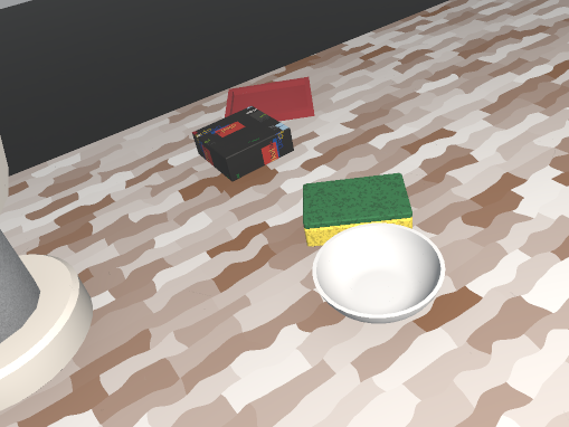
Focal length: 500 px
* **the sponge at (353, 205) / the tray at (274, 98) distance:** 28.6 centimeters
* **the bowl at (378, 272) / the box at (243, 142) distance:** 21.8 centimeters
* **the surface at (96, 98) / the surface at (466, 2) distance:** 196.2 centimeters
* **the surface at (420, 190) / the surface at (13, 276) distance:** 34.3 centimeters
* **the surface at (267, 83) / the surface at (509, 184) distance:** 35.8 centimeters
